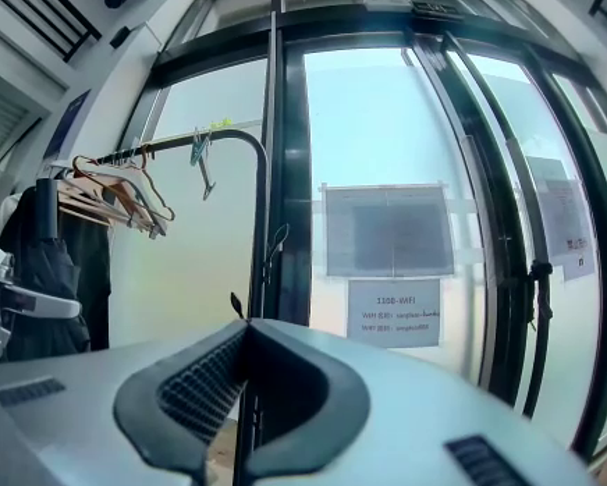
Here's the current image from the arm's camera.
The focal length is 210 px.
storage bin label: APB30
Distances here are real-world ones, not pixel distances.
Please compute the straight-line distance between pixel (371, 46) and pixel (286, 67). Answer: approximately 0.457 metres
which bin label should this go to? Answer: APB30
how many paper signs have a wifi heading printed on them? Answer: just one
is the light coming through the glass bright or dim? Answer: bright, looks like daylight
Checking: how far is the coat stand pole at pixel (259, 247) from my camera right now? Answer: approximately 0.387 metres
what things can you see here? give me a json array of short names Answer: ["clothes rack", "hangers", "glass door", "door handle", "paper signs", "dark clothing", "folded umbrella", "gripper"]
Which one is closer up, pixel (286, 67) or pixel (224, 308)? Answer: pixel (224, 308)
Say how far the coat stand pole at pixel (259, 247) is from pixel (224, 308). Answer: approximately 0.410 metres
